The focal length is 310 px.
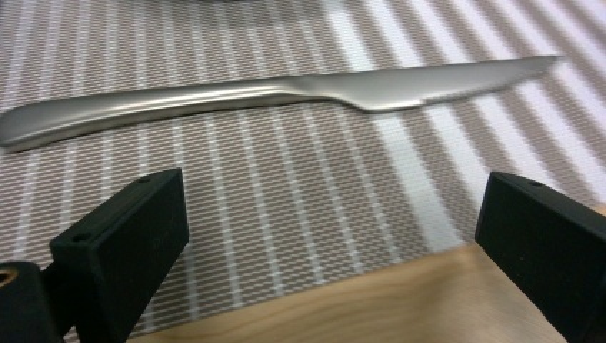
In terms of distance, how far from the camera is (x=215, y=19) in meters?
0.149

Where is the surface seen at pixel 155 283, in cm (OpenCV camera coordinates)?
(-3.5, 2.6, 7.3)

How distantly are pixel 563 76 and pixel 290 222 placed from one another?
0.140 metres

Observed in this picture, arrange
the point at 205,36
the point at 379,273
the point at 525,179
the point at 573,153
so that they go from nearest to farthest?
1. the point at 525,179
2. the point at 379,273
3. the point at 573,153
4. the point at 205,36

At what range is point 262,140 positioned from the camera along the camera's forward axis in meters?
0.119

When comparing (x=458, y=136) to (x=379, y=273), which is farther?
(x=458, y=136)

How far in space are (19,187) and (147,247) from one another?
7.5 cm

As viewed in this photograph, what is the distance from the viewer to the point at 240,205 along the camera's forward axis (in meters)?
0.107

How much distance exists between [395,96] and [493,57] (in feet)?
0.192

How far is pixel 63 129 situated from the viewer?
0.370 ft

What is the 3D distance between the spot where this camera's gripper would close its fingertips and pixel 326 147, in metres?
0.017

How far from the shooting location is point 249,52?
140 millimetres

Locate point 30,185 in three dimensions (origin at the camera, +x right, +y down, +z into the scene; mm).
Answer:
(-95, 5, 108)

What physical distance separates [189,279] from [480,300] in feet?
0.296

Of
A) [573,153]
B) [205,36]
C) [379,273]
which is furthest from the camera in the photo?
[205,36]

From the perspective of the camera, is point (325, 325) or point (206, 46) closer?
point (325, 325)

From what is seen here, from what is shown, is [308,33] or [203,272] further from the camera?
[308,33]

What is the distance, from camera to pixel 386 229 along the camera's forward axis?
4.12 inches

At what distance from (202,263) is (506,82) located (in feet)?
0.468

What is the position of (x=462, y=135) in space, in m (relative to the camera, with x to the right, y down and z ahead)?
(0.063, -0.015, 0.123)

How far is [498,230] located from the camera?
0.264 ft

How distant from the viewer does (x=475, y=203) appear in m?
0.110

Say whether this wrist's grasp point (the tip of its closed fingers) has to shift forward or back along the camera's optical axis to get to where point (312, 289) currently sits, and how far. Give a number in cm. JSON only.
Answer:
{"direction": "back", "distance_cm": 1.8}

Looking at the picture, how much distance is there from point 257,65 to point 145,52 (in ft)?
0.167

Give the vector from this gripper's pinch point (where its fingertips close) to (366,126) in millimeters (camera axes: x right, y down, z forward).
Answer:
(16, -25, 10)

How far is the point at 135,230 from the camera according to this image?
6.5 centimetres

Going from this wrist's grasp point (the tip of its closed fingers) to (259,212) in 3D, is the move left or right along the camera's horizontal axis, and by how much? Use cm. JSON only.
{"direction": "left", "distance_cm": 2.4}
